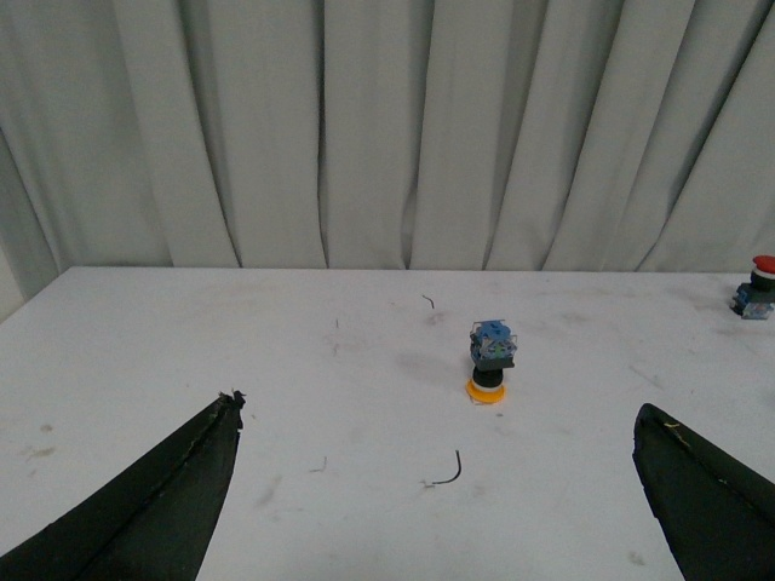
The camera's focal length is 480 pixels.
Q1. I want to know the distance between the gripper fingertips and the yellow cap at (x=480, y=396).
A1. That's about 15.0 inches.

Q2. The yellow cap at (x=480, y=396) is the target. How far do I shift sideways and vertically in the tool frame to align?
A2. Shift 3.2 inches to the right and 9.7 inches down.

